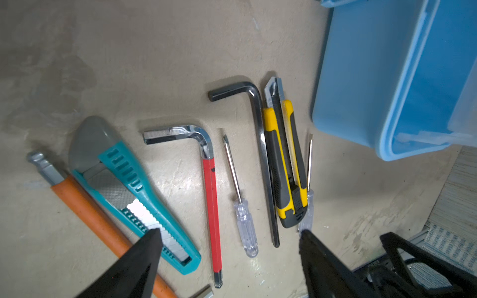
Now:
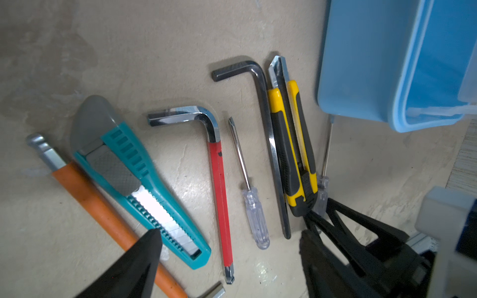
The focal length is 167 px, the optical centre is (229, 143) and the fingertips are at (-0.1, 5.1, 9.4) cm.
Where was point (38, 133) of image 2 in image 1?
[38, 150]
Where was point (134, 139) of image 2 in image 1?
[130, 157]
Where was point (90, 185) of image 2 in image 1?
[86, 198]
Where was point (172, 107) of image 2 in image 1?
[168, 126]
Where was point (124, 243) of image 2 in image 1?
[118, 250]
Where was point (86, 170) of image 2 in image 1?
[83, 186]
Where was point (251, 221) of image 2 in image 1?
[241, 231]
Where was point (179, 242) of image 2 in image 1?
[171, 249]
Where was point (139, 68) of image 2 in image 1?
[136, 88]
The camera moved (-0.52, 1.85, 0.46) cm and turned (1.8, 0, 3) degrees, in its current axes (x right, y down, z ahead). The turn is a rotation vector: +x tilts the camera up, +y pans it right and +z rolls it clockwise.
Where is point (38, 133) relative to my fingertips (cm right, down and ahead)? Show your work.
In image 1: (38, 150)
Lens distortion: small
Corrected for the turn = (38, 150) rotated by (-1.8, 0, -3) degrees = (38, 165)
Disparity in y = 165 − 133 = 32 px
Pixels from centre = 165 − 143 = 22 px
Depth = (focal length × move down − pixels from centre × move ahead) / disparity = (167 × 1.85 − 22 × 0.46) / 32 = (308.95 − 10.12) / 32 = 298.83 / 32 = 9.3 cm
Right of the camera = (x − centre x) × depth / focal length = (38 − 229) × 9.3 / 167 = -10.6 cm
Down from the camera = (y − centre y) × depth / focal length = (133 − 143) × 9.3 / 167 = -0.6 cm
From the fingertips = (right, down, depth) − fingertips = (-10.6, -0.6, 9.3) − (-0.1, 5.1, 9.4) = (-10.5, -5.7, -0.1) cm
Between the fingers? no
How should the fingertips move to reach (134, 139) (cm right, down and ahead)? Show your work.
In image 1: (130, 157)
Lens distortion: small
Corrected for the turn = (130, 157) rotated by (-1.8, 0, -3) degrees = (131, 167)
Disparity in y = 167 − 139 = 28 px
Pixels from centre = 167 − 143 = 24 px
Depth = (focal length × move down − pixels from centre × move ahead) / disparity = (167 × 1.85 − 24 × 0.46) / 28 = (308.95 − 11.04) / 28 = 297.91 / 28 = 10.6 cm
Right of the camera = (x − centre x) × depth / focal length = (134 − 229) × 10.6 / 167 = -6.0 cm
Down from the camera = (y − centre y) × depth / focal length = (139 − 143) × 10.6 / 167 = -0.3 cm
From the fingertips = (right, down, depth) − fingertips = (-6.0, -0.3, 10.6) − (-0.1, 5.1, 9.4) = (-5.9, -5.4, 1.2) cm
Between the fingers? no
